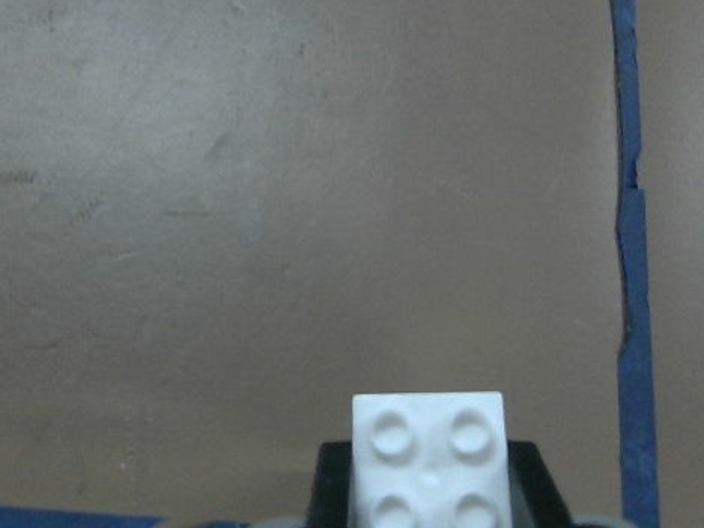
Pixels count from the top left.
> Determine the distance from point (424, 403) to point (542, 121). (in meters) Roughly is fine. Number only.
0.11
> Determine the distance from point (616, 121) to point (254, 522). (in meters) Roughly is fine. Number only.
0.16
> Determine the distance from point (593, 29) to point (420, 134). (in meters) Roughly is fine. Number only.
0.07
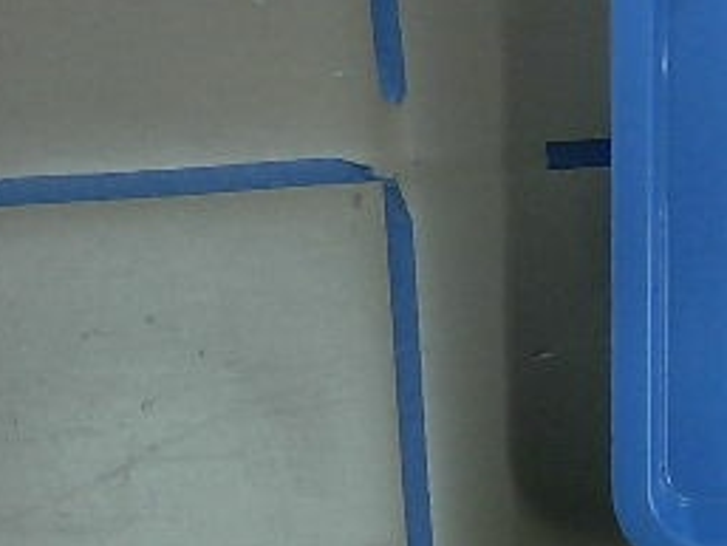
> Determine the distance from point (145, 301) to point (18, 108). (in meters) Roughly is fine. Number only.
0.08
> Determine the distance from point (671, 193) to point (298, 227). (in meters) Roughly is fine. Number only.
0.14
> Determine the distance from point (521, 4) to point (312, 24). (in meters) Roughly is fine. Number only.
0.08
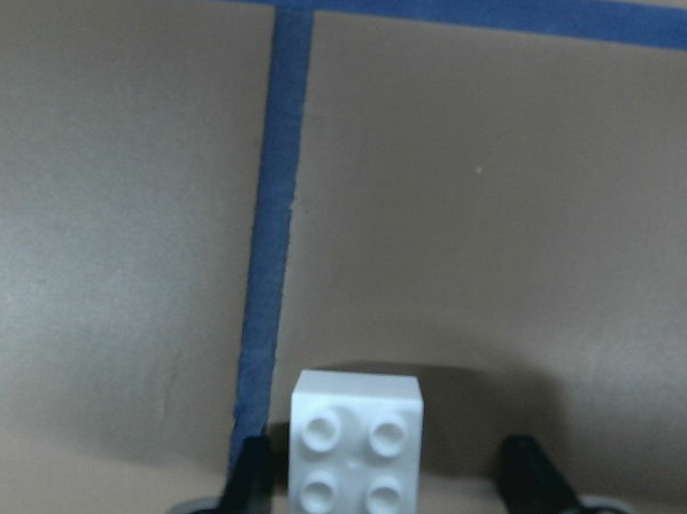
> Determine the distance from point (167, 202) to point (40, 16). (in meters) Roughly is fine. Number only.
0.06
> Determine the distance from point (116, 406) to point (334, 7). (in meters) Roughly is fine. Number only.
0.13
> Determine the distance from point (415, 255) to point (415, 16). (in meters) Roughly is fine. Number only.
0.06
